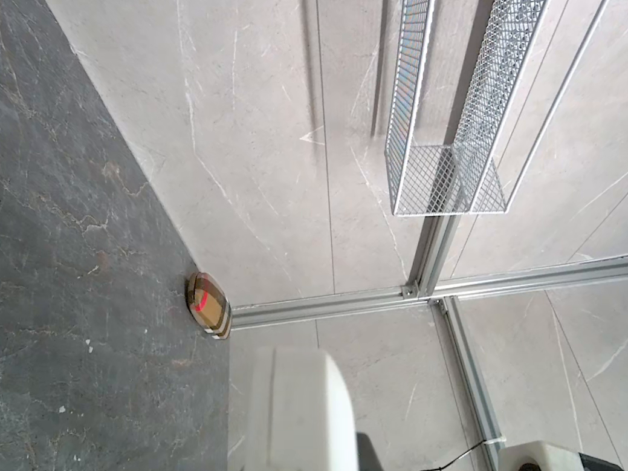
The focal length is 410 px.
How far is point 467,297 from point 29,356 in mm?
815

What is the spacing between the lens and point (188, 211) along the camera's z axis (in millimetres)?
604

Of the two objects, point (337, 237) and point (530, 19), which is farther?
point (337, 237)

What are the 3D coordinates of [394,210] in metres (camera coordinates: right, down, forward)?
(0.090, -0.027, 0.451)

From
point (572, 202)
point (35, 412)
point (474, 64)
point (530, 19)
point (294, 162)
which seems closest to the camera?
point (35, 412)

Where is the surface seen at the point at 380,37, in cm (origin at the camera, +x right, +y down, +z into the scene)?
(6.9, -19.3, 42.1)

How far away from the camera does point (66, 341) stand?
0.304 meters

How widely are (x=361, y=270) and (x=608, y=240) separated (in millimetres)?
503

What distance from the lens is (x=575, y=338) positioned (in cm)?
83.8

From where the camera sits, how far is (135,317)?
16.56 inches

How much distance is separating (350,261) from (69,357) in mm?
540

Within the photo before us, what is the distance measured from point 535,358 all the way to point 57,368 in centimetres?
83.7

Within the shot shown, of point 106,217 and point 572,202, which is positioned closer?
point 106,217

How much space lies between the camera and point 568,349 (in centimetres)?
82.7

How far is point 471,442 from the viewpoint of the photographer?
75.5cm

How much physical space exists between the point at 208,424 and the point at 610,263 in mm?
880

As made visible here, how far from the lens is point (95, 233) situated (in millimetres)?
362

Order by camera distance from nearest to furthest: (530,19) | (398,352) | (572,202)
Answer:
(530,19) → (572,202) → (398,352)

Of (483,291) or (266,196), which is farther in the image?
(483,291)

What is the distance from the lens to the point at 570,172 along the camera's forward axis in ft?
2.067

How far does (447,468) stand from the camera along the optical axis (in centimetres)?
73.4

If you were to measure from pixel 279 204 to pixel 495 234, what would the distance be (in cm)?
41.7

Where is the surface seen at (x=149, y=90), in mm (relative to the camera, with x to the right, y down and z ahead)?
(-178, -147, 436)
